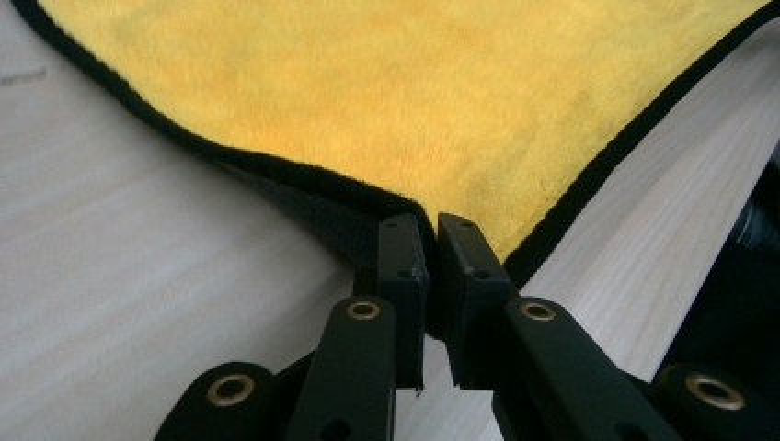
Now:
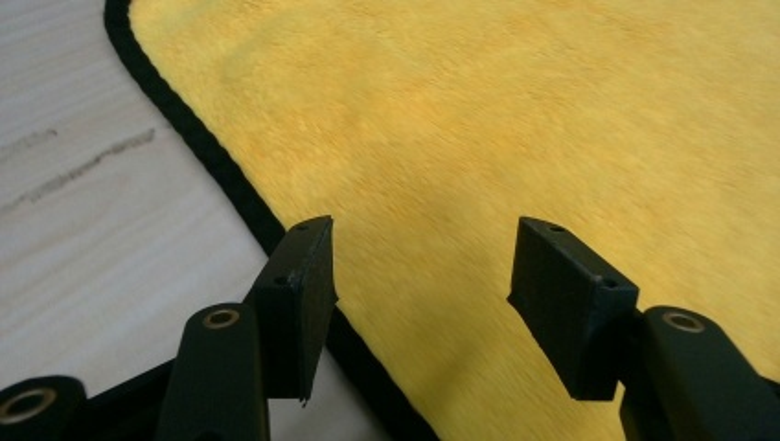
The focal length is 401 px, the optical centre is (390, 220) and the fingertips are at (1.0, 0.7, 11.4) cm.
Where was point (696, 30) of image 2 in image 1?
[509, 38]
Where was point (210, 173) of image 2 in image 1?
[115, 98]
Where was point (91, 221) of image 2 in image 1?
out of view
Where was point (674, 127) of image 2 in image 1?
[486, 99]
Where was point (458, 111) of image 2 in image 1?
[321, 76]
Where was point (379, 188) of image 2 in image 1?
[249, 123]
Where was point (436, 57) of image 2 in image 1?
[308, 38]
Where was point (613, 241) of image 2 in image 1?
[429, 169]
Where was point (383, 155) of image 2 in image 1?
[254, 101]
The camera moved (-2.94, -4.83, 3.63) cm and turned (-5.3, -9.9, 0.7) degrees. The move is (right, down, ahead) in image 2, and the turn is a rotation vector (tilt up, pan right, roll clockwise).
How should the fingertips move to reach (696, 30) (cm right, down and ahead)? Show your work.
In image 1: (509, 38)
Lens distortion: small
Without the rotation = (509, 38) rotated by (5.3, 9.9, -0.7) degrees = (595, -26)
Shift in x = 595 - 696 = -101 px
Pixels from centre = 595 - 390 = 205 px
Depth = (focal length * move right - pixels from centre * move ahead) / shift = (401 * (-2.94) - 205 * 3.63) / (-101) = (-1178.94 - 744.15) / (-101) = -1923.09 / (-101) = 19.0 cm
Right of the camera ~ 14.7 cm
Down from the camera ~ -9.2 cm
Offset = (right, down, depth) - fingertips = (14.7, -9.2, 19.0) - (1.0, 0.7, 11.4) = (13.7, -9.9, 7.6) cm
Would the fingertips close on that exact spot? no
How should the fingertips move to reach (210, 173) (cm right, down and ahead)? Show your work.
In image 1: (115, 98)
Lens distortion: small
Without the rotation = (115, 98) rotated by (5.3, 9.9, -0.7) degrees = (199, 73)
Shift in y = 73 - 173 = -100 px
Pixels from centre = 73 - 220 = -147 px
Depth = (focal length * move down - pixels from centre * move ahead) / shift = (401 * (-4.83) - (-147) * 3.63) / (-100) = (-1936.83 - (-533.61)) / (-100) = -1403.22 / (-100) = 14.0 cm
Right of the camera = (x - centre x) * depth / focal length = (210 - 390) * 14.0 / 401 = -6.3 cm
Down from the camera = (y - centre y) * depth / focal length = (173 - 220) * 14.0 / 401 = -1.6 cm
Offset = (right, down, depth) - fingertips = (-6.3, -1.6, 14.0) - (1.0, 0.7, 11.4) = (-7.3, -2.3, 2.6) cm
Would the fingertips close on that exact spot? no
